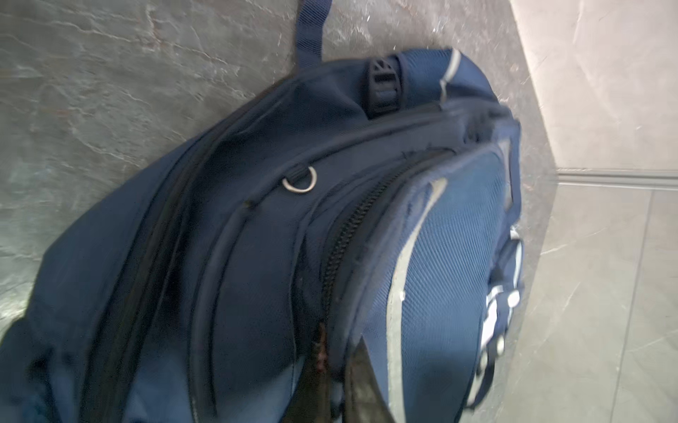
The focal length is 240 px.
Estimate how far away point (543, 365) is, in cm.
63.6
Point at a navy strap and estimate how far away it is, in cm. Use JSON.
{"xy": [309, 55], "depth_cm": 18.5}
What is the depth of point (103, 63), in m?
0.12
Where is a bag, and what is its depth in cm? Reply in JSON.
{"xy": [290, 278], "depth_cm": 11.4}
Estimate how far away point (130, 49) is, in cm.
12.7
